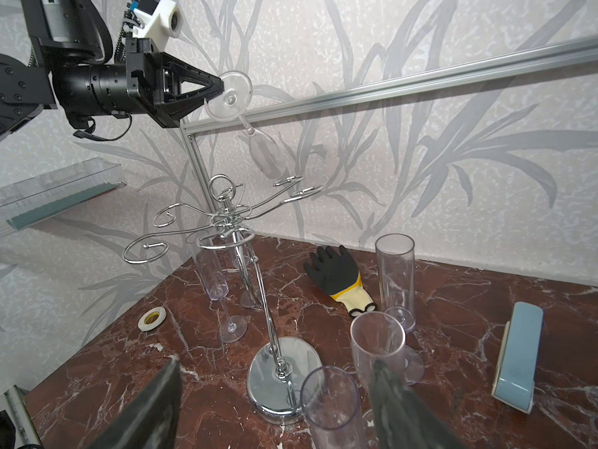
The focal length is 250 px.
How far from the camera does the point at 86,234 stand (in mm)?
654

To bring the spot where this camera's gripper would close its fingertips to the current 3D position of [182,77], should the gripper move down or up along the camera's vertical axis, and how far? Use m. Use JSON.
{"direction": "up", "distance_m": 0.237}

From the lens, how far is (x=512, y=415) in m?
0.381

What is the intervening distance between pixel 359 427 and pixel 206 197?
937 mm

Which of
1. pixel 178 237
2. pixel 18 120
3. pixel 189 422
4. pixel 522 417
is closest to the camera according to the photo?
pixel 18 120

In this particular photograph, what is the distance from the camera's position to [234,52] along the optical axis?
67.8 centimetres

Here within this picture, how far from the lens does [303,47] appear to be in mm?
598

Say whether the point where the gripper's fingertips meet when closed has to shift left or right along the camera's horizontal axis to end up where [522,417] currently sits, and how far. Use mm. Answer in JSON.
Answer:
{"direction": "right", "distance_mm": 315}

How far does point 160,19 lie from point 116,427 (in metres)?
0.411

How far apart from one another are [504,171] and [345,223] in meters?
0.367

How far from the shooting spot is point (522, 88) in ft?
1.575

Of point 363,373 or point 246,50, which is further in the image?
point 246,50

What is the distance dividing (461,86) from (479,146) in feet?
0.378

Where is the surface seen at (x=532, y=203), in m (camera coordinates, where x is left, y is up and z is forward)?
(-0.457, 0.039, 0.553)

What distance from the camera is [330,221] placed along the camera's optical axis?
2.633 feet

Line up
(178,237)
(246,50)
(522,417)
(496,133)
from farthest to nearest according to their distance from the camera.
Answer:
(178,237) → (246,50) → (496,133) → (522,417)

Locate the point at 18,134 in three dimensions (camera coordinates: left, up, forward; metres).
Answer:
(0.658, 0.198, 0.523)

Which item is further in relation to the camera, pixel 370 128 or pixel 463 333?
pixel 370 128

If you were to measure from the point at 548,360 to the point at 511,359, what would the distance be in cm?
9.7

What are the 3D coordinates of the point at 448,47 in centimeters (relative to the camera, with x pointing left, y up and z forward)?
(-26.8, 30.1, 49.4)

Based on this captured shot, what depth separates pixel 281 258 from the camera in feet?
2.562

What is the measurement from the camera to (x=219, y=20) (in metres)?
0.650

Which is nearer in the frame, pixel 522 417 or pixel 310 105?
pixel 522 417

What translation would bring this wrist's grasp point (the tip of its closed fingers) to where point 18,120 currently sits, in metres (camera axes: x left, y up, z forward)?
(0.305, 0.161, 0.158)

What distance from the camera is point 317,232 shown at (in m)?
0.850

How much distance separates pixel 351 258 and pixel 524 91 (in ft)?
1.422

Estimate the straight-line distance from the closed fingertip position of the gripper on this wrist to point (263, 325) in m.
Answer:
0.519
